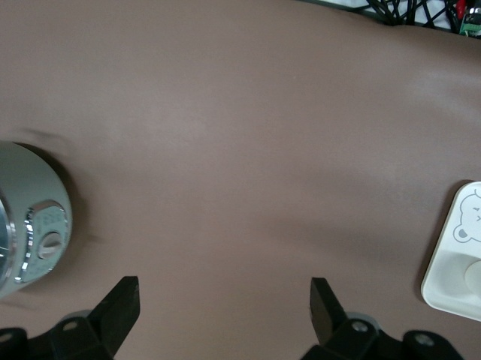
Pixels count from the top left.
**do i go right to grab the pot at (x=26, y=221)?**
No.

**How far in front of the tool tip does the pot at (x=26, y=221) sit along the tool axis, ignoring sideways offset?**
0.224 m.

